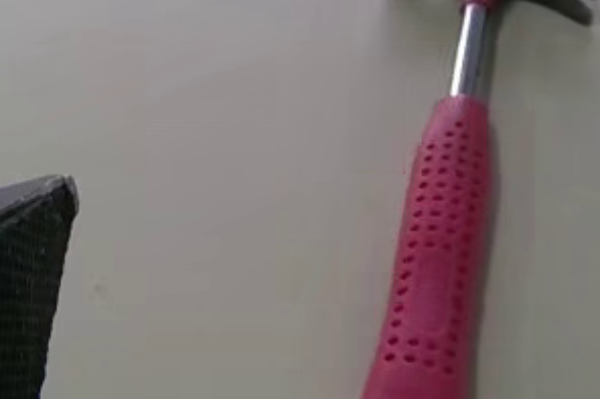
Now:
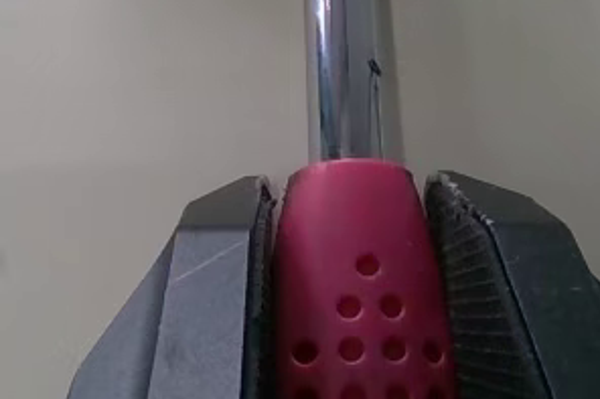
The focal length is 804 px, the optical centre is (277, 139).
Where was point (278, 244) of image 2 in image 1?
on the gripper
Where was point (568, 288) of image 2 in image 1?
on the gripper
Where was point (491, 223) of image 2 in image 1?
on the gripper
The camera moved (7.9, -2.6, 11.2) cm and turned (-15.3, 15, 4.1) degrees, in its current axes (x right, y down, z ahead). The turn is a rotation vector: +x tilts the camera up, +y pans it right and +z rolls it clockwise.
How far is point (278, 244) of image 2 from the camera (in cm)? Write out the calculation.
Match in image 1: it moves with the camera, so can't triangulate
Depth by eye ≈ 8.6 cm
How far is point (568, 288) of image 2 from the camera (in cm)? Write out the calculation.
Match in image 1: it moves with the camera, so can't triangulate
Depth by eye ≈ 6.8 cm
